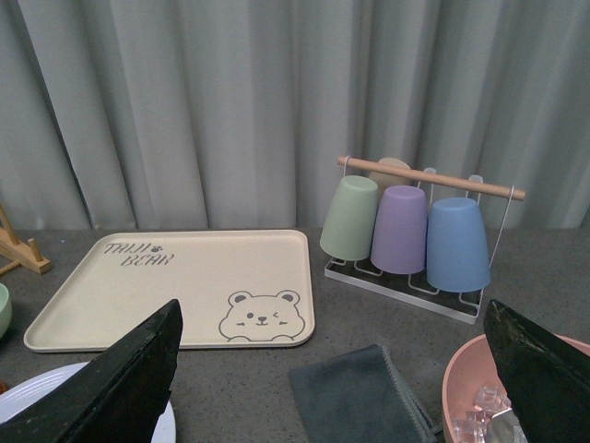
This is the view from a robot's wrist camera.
ok so the point at 560,223 and the point at 312,57, which one is further away from the camera in this shot the point at 560,223
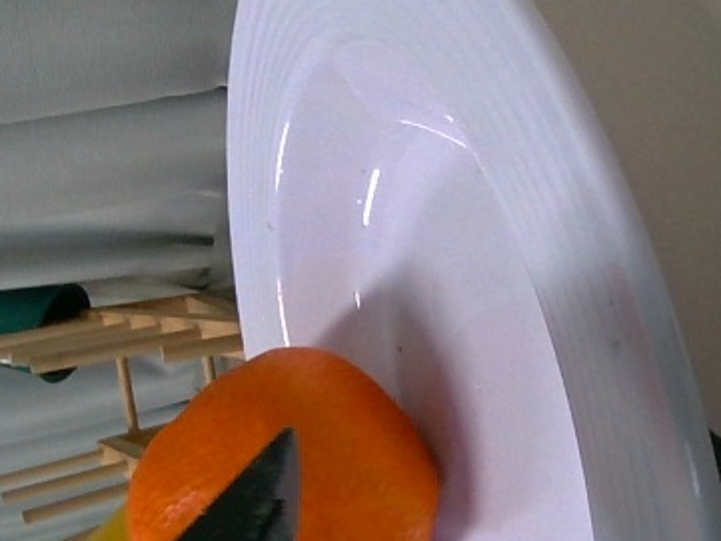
ok so the point at 258,156 and the point at 74,108, which one is further away from the camera in this shot the point at 74,108
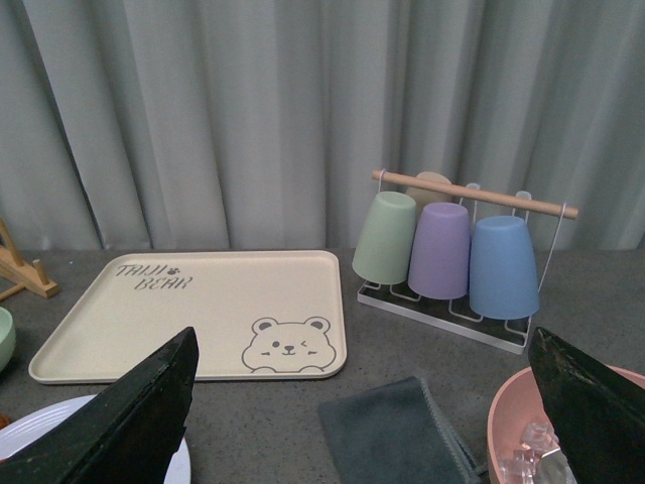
ok so the point at 616,417 and the point at 222,100, which one is further away from the camera in this shot the point at 222,100
